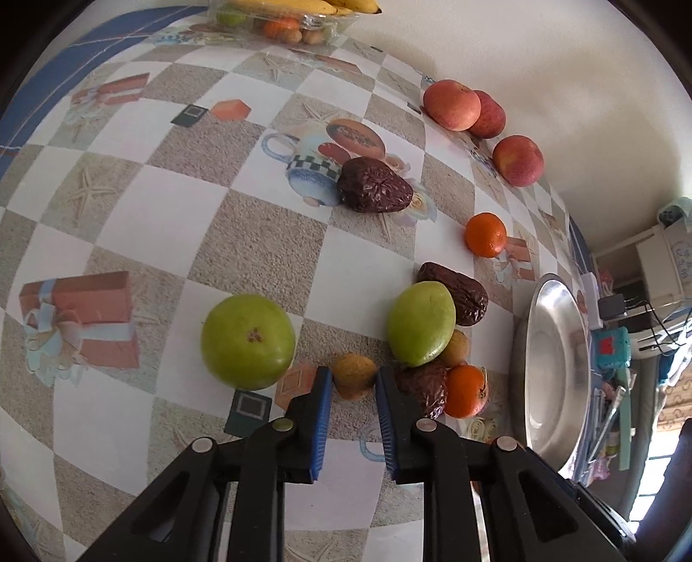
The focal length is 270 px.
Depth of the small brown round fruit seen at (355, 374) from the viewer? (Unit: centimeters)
12.5 centimeters.
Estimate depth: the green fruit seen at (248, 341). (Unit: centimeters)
8.0 centimeters.
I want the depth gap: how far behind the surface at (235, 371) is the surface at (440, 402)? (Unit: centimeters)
4.9 centimeters.
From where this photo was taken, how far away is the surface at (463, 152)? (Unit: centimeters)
25.6 centimeters.
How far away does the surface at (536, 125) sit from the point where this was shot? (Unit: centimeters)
31.9 centimeters.
